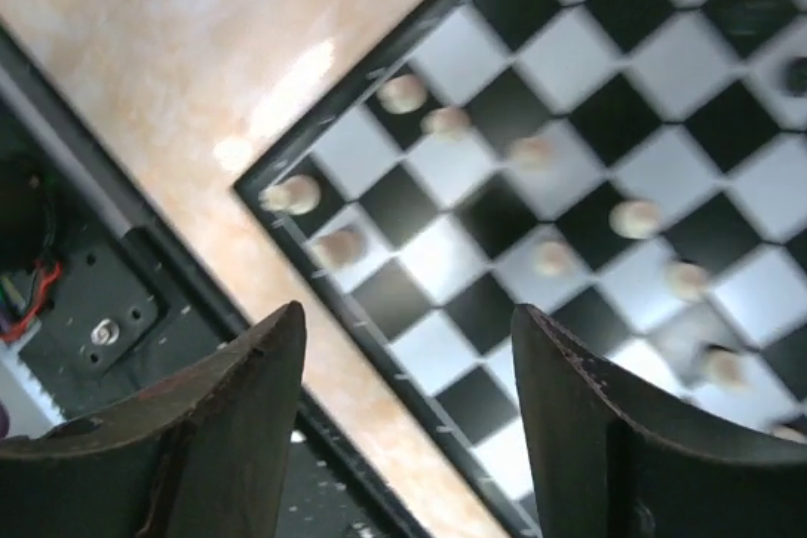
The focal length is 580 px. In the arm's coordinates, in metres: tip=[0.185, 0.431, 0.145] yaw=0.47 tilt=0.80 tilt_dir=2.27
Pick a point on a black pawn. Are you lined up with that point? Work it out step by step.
Black pawn: at (804, 73)
Spot straight below the gripper: (471, 257)
Offset right in the image ≈ 0.129 m
Offset up in the image ≈ 0.077 m
Image right, in the arm's axes = (cos(yaw), sin(yaw)) = (cos(0.47), sin(0.47)) = (0.892, 0.453)
Image up, in the arm's axes = (-sin(yaw), cos(yaw)) = (-0.453, 0.892)
Move = offset right × image right + offset up × image up = 0.129 × (0.892, 0.453) + 0.077 × (-0.453, 0.892) = (0.080, 0.127) m
Target = tip + move = (0.185, 0.431) + (0.080, 0.127) = (0.265, 0.558) m
Length of the move = √(0.080² + 0.127²) = 0.150 m
Lined up (within 0.02 m)? 0.150 ≥ 0.02, so no
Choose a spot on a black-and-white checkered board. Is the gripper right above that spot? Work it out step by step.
Black-and-white checkered board: at (637, 43)
Spot straight below the gripper: (471, 257)
Offset right in the image ≈ 0.066 m
Offset up in the image ≈ 0.091 m
Image right, in the arm's axes = (cos(yaw), sin(yaw)) = (cos(0.47), sin(0.47)) = (0.892, 0.453)
Image up, in the arm's axes = (-sin(yaw), cos(yaw)) = (-0.453, 0.892)
Move = offset right × image right + offset up × image up = 0.066 × (0.892, 0.453) + 0.091 × (-0.453, 0.892) = (0.018, 0.111) m
Target = tip + move = (0.185, 0.431) + (0.018, 0.111) = (0.203, 0.542) m
Length of the move = √(0.018² + 0.111²) = 0.112 m
Lined up (within 0.02 m)? 0.112 ≥ 0.02, so no
